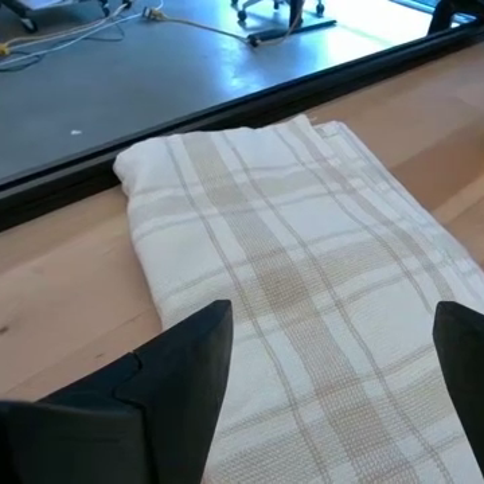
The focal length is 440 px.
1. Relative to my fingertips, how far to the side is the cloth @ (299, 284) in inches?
Roughly 0.2 inches to the left for the cloth @ (299, 284).
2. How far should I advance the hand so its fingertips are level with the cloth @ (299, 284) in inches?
The cloth @ (299, 284): 4.1 inches.
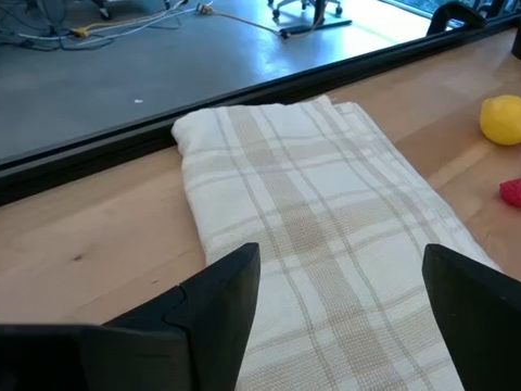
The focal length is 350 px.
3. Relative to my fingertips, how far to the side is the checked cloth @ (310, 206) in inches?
Roughly 0.2 inches to the left for the checked cloth @ (310, 206).
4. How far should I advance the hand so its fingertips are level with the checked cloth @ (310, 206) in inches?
The checked cloth @ (310, 206): 4.8 inches.
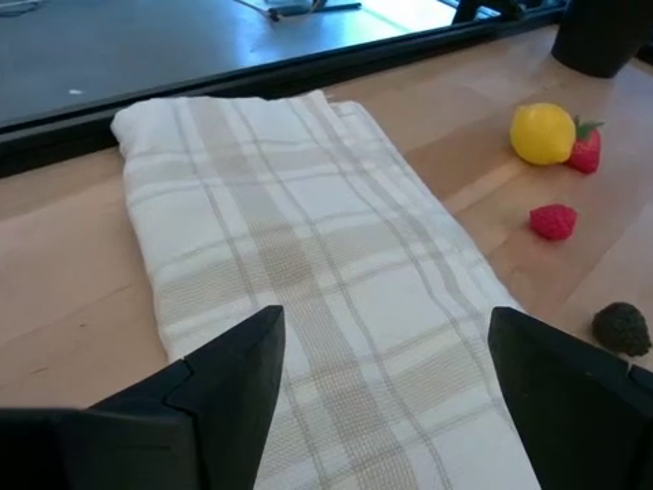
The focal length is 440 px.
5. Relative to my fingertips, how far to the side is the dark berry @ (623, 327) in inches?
Roughly 5.5 inches to the right for the dark berry @ (623, 327).
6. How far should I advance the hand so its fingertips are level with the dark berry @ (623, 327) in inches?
The dark berry @ (623, 327): 4.1 inches.
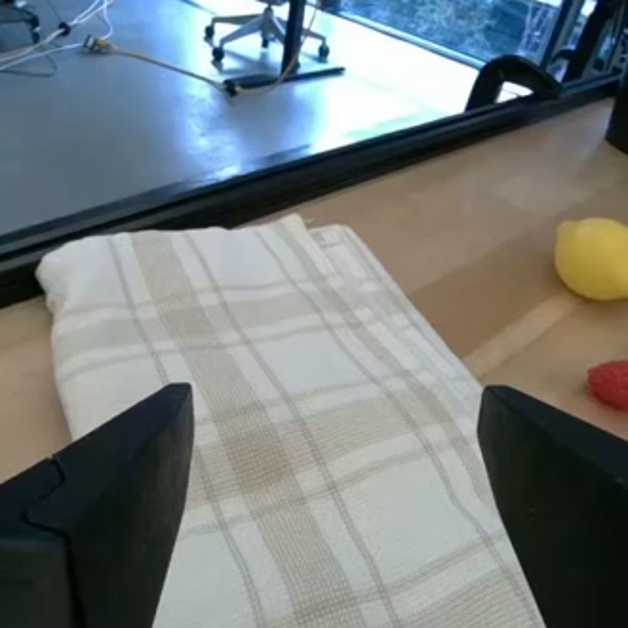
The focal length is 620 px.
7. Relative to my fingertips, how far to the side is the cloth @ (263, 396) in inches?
Roughly 0.5 inches to the left for the cloth @ (263, 396).
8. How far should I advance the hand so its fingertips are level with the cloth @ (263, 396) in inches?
The cloth @ (263, 396): 4.8 inches.
